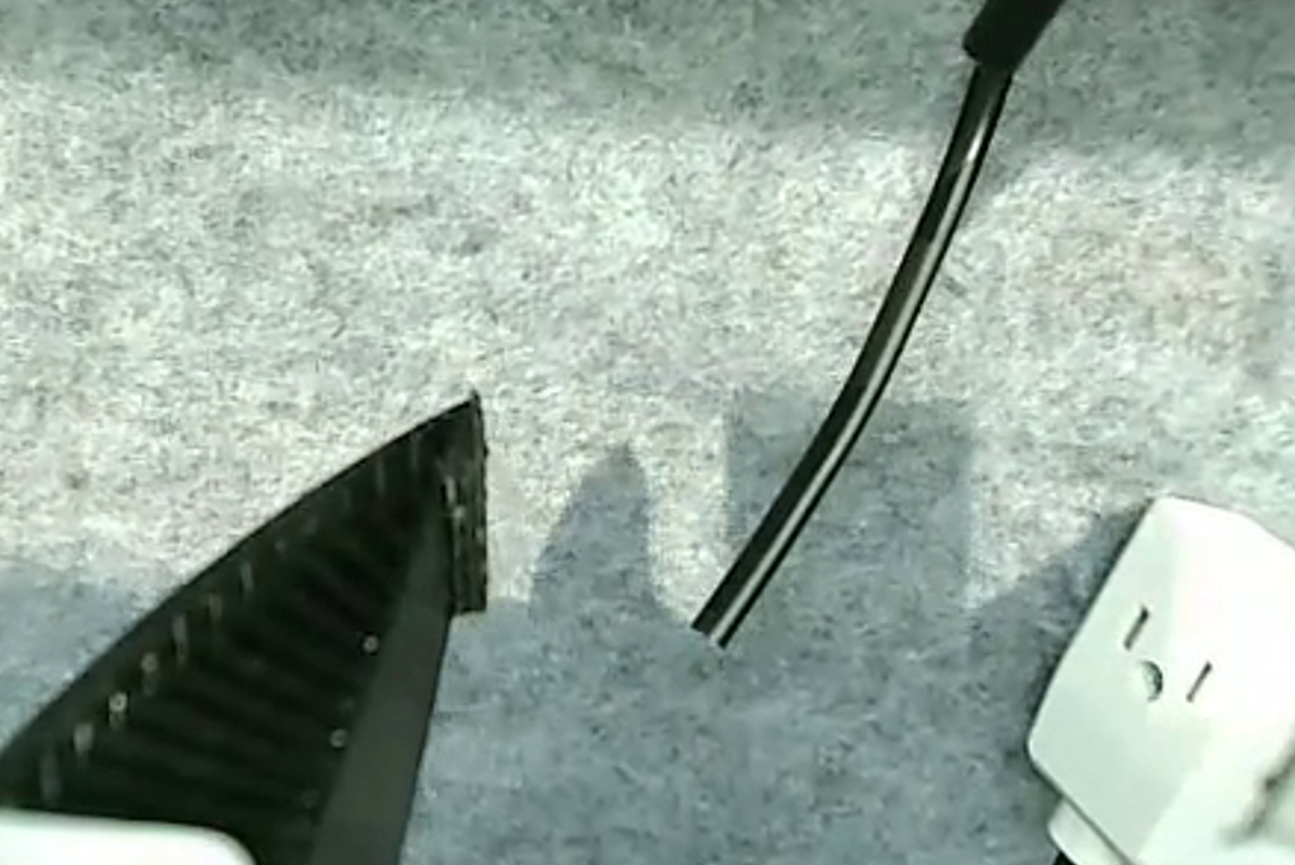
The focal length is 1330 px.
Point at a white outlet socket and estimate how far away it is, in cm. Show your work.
Location: (1178, 683)
Edges: (1082, 863), (1269, 534)
Span in pixels = √((1269 − 1082)² + (863 − 534)²) = 378 px
Physical span ≈ 5.8 cm
Distance from the camera = focal length × physical span ÷ span in pixels = 1330 × 5.8 ÷ 378 = 20.4 cm
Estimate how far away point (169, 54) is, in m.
0.183
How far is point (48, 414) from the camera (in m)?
0.198
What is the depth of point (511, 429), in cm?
20.0
